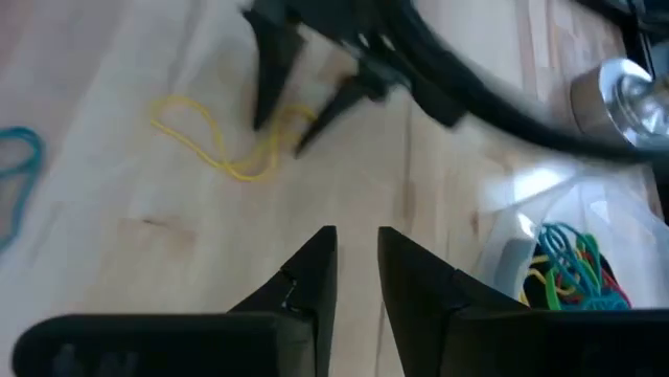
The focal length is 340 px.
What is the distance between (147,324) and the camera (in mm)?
34

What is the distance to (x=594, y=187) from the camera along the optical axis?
36.8 cm

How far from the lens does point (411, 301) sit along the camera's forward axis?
80 mm

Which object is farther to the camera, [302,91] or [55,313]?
[302,91]

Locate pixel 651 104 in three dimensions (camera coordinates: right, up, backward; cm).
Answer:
(34.9, 9.0, -36.9)

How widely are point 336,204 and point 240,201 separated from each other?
0.07 meters

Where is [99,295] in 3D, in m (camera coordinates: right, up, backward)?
(-0.128, -0.060, -0.186)

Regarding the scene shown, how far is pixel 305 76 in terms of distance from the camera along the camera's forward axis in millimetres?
277

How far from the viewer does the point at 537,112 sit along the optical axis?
0.37m

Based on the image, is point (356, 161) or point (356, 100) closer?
point (356, 100)

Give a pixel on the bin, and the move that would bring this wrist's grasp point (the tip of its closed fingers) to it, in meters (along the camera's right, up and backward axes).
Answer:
[573, 266], offset (0.170, -0.041, -0.144)

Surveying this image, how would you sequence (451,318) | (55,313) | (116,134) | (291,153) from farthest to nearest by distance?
(291,153), (116,134), (55,313), (451,318)

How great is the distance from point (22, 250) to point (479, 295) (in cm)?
22.5

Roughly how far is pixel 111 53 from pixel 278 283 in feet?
0.78

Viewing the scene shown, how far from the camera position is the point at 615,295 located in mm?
255

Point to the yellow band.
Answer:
(214, 141)

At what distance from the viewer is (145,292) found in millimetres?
193

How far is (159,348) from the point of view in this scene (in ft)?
0.11

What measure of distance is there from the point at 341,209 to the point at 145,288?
0.13m
